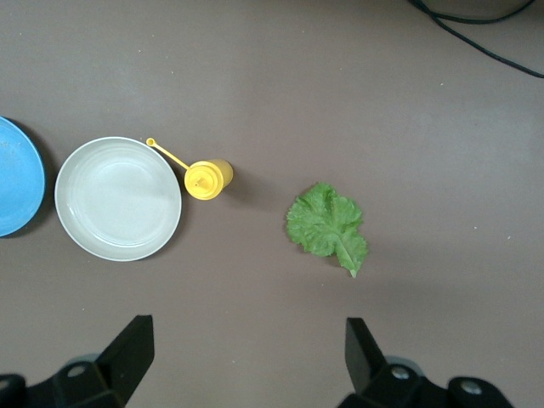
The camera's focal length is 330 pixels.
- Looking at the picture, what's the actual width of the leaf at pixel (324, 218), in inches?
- Around 5.5 inches, I'd say.
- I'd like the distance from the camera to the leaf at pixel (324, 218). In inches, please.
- It's about 21.5 inches away.
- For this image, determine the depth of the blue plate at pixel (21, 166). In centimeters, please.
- About 51.8 centimeters.
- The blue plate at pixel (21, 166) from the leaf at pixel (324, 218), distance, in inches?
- Straight line: 19.4 inches.
